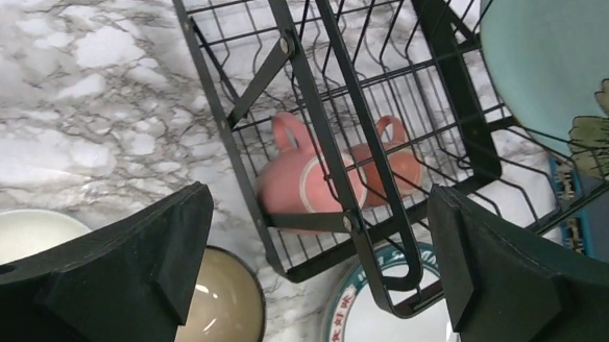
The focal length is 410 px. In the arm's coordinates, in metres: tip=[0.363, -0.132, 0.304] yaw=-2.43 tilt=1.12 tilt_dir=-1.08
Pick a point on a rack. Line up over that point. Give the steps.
Rack: pixel (276, 16)
Going straight down, the gripper lands at: (211, 216)
Offset right in the picture ≈ -0.005 m (measured in the arm's xy plane; from this camera angle, the point appears right of the landing spot)
Offset up in the picture ≈ 0.094 m
Picture right, in the arm's axes = (cos(yaw), sin(yaw)) = (cos(-2.43), sin(-2.43)) = (-0.757, -0.653)
Picture up, in the arm's axes = (-sin(yaw), cos(yaw)) = (0.653, -0.757)
Move = offset right · picture right + offset up · picture up = -0.005 · (-0.757, -0.653) + 0.094 · (0.653, -0.757) = (0.065, -0.068) m
Target = tip + move = (0.363, -0.132) + (0.065, -0.068) = (0.428, -0.200) m
Length of the move = √(0.065² + (-0.068)²) = 0.094 m
Lined up before moving (within 0.02 m)? 0.094 ≥ 0.02, so no
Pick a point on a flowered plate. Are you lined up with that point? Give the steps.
Flowered plate: pixel (574, 33)
Going straight down, the gripper lands at: (211, 216)
Offset right in the picture ≈ 0.186 m
Offset up in the picture ≈ 0.112 m
Picture right, in the arm's axes = (cos(yaw), sin(yaw)) = (cos(-2.43), sin(-2.43)) = (-0.757, -0.653)
Picture up, in the arm's axes = (-sin(yaw), cos(yaw)) = (0.653, -0.757)
Move = offset right · picture right + offset up · picture up = 0.186 · (-0.757, -0.653) + 0.112 · (0.653, -0.757) = (-0.068, -0.206) m
Target = tip + move = (0.363, -0.132) + (-0.068, -0.206) = (0.295, -0.338) m
Length of the move = √((-0.068)² + (-0.206)²) = 0.217 m
Lined up (within 0.02 m)? 0.217 ≥ 0.02, so no
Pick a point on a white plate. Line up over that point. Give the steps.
White plate: pixel (28, 231)
Going straight down, the gripper lands at: (211, 216)
Offset right in the picture ≈ -0.144 m
Offset up in the picture ≈ -0.015 m
Picture right, in the arm's axes = (cos(yaw), sin(yaw)) = (cos(-2.43), sin(-2.43)) = (-0.757, -0.653)
Picture up, in the arm's axes = (-sin(yaw), cos(yaw)) = (0.653, -0.757)
Move = offset right · picture right + offset up · picture up = -0.144 · (-0.757, -0.653) + (-0.015) · (0.653, -0.757) = (0.099, 0.105) m
Target = tip + move = (0.363, -0.132) + (0.099, 0.105) = (0.462, -0.027) m
Length of the move = √(0.099² + 0.105²) = 0.144 m
Lined up before moving (within 0.02 m)? 0.144 ≥ 0.02, so no
